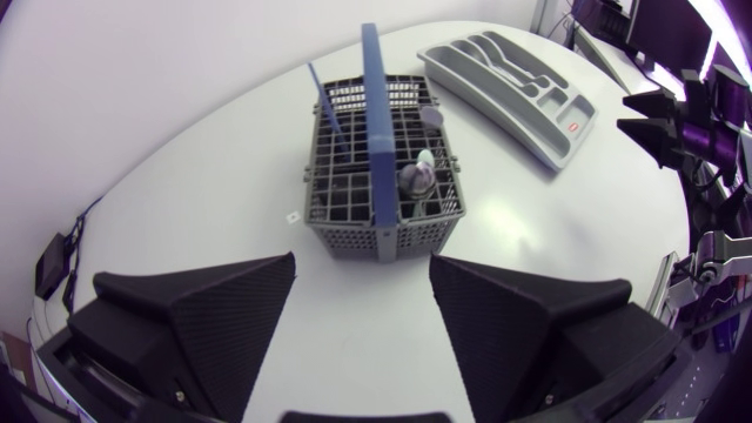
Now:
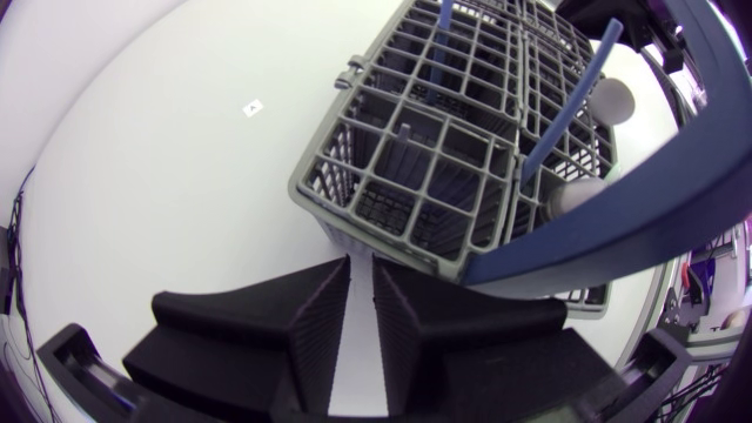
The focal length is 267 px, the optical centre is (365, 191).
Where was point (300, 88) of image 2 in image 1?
hidden
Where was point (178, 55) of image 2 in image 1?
[238, 154]
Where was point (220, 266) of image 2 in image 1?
hidden
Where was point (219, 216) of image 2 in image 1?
hidden
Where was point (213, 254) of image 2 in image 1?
hidden
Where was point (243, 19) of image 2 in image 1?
[290, 132]
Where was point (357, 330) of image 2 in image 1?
[339, 370]
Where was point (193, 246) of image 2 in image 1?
hidden
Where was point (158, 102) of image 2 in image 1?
[223, 193]
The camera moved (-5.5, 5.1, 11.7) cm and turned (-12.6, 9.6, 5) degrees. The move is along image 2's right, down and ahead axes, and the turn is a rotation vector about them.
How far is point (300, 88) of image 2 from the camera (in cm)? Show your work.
Match in image 1: hidden, so can't triangulate
Depth by eye: about 24.5 cm
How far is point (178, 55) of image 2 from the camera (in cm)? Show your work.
Match in image 1: (238, 154)
Lens distortion: too large to triangulate
Depth by eye: about 26.7 cm
